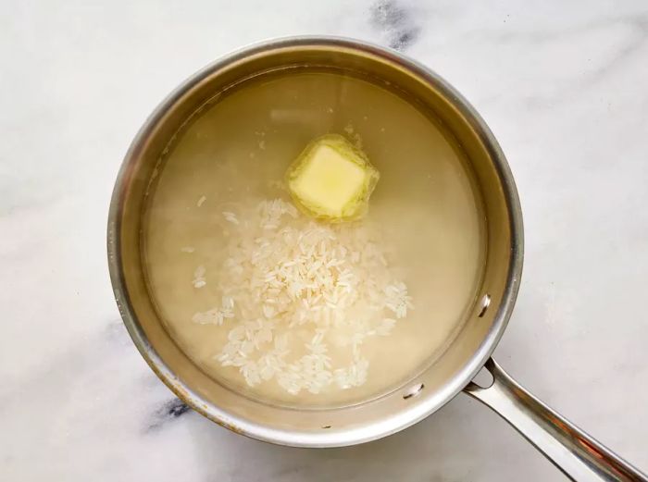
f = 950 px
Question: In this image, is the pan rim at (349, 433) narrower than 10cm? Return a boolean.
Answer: false

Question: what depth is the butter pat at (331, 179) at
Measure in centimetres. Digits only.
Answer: 50.6

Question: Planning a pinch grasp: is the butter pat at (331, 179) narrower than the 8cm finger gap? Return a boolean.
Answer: true

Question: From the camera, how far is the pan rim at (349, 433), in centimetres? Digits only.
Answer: 47.5

